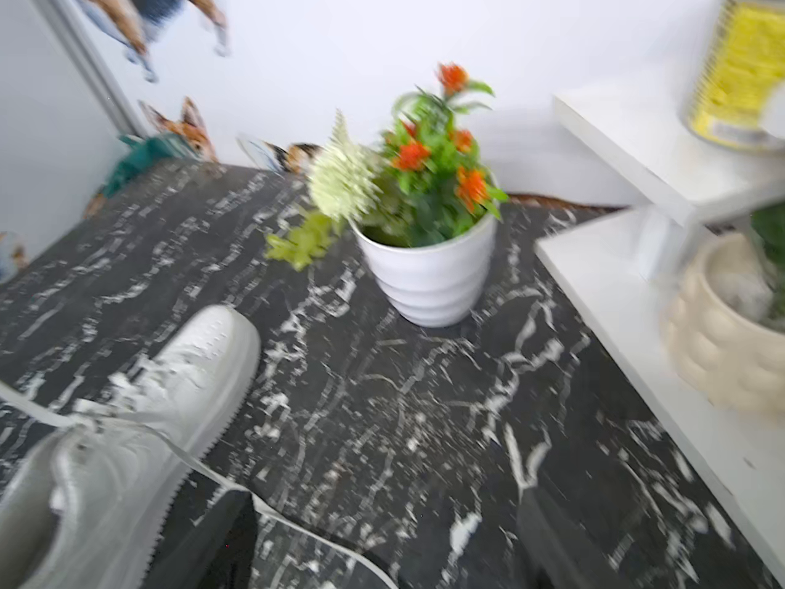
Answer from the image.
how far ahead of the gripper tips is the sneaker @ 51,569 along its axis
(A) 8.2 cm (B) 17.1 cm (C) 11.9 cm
(A) 8.2 cm

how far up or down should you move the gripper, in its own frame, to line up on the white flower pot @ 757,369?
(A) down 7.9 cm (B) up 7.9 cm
(A) down 7.9 cm

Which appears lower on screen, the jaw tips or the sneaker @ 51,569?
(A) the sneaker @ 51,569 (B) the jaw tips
(A) the sneaker @ 51,569

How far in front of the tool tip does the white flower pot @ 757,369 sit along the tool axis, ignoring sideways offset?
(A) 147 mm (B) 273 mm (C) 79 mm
(A) 147 mm

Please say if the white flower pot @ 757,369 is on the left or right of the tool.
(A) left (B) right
(B) right

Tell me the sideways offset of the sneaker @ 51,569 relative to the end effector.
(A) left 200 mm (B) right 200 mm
(A) left 200 mm

